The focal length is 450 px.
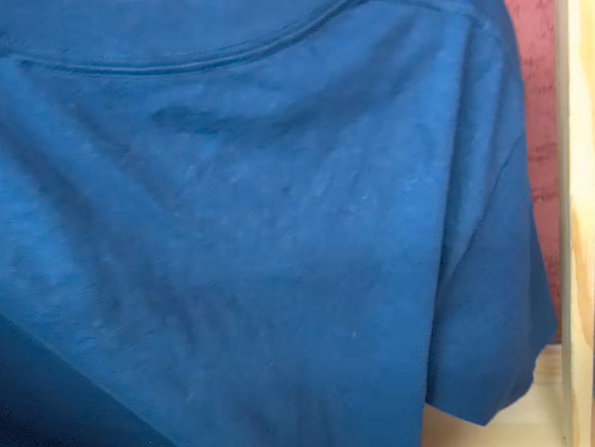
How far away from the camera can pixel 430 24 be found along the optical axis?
0.736 ft

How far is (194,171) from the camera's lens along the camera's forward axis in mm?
222

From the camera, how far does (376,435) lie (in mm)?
265

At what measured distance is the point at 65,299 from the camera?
19.6 centimetres

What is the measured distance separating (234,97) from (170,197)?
0.173ft

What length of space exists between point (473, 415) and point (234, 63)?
0.809ft

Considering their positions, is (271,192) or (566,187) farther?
(566,187)

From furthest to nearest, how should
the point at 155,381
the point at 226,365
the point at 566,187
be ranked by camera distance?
the point at 566,187 > the point at 226,365 > the point at 155,381

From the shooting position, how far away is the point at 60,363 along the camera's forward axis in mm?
210

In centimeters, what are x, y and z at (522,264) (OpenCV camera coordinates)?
(13.9, 2.4, 26.5)

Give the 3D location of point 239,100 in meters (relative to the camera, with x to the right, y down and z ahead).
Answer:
(-0.025, -0.051, 0.218)

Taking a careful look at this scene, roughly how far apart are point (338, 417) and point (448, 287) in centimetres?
10.0

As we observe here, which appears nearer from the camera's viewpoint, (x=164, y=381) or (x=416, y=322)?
(x=164, y=381)

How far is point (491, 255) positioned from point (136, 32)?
0.21m

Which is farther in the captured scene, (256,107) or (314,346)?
(314,346)

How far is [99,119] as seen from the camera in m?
0.20

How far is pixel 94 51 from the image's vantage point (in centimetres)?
19.6

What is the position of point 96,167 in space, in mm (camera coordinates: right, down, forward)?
(-84, -21, 205)

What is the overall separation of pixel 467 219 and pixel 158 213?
16.4cm

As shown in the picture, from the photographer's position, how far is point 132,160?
212mm

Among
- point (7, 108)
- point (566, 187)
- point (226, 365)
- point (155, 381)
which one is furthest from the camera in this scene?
point (566, 187)

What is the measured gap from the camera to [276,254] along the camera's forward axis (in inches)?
9.45

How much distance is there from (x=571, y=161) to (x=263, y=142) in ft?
0.62
